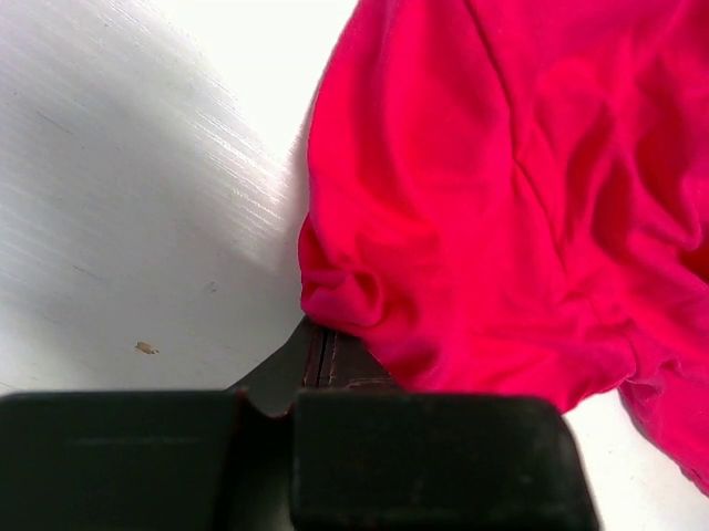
* **depth reading for the point at (172, 256):** 127 mm
* **camera-to-point at (287, 127) distance:** 120 mm
* **distance from camera to the point at (316, 154):** 122 mm
* **the point at (286, 232) distance from lens:** 134 mm
* **depth at the point at (265, 267):** 137 mm
